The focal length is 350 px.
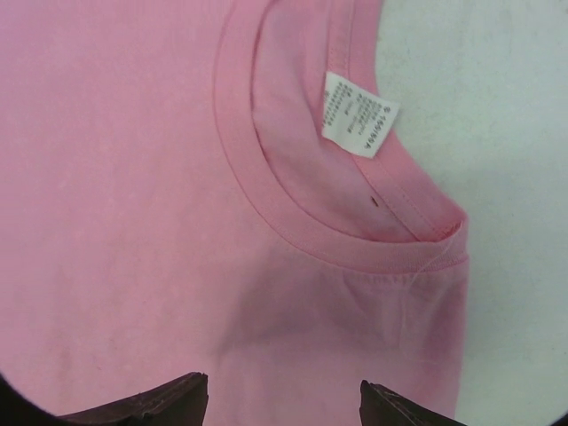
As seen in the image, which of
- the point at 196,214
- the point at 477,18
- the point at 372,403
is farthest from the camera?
the point at 196,214

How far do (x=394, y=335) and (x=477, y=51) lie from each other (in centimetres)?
14.8

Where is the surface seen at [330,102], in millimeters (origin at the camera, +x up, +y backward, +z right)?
(50, -158, 22)

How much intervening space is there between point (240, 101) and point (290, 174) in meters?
0.042

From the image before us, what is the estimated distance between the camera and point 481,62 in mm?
149

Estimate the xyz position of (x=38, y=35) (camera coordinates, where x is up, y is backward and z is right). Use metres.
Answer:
(0.075, -0.146, -0.103)

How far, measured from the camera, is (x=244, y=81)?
0.160 m

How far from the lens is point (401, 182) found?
176mm

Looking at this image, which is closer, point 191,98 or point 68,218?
point 191,98

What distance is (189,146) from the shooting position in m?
0.175

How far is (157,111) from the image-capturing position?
0.165 metres

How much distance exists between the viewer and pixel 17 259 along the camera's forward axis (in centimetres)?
20.6

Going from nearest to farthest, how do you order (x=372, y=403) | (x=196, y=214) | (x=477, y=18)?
(x=372, y=403)
(x=477, y=18)
(x=196, y=214)

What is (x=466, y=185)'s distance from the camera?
0.179m

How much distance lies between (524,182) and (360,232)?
8.9 centimetres

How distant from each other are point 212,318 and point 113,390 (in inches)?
3.45

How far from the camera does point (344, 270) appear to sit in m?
0.183

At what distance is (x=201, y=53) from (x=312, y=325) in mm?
150

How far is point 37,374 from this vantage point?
219mm

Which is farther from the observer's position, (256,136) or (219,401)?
(219,401)

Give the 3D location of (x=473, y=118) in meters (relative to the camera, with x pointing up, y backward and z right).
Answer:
(0.044, -0.162, 0.090)

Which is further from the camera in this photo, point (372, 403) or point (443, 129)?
point (443, 129)

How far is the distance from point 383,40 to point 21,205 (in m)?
0.204
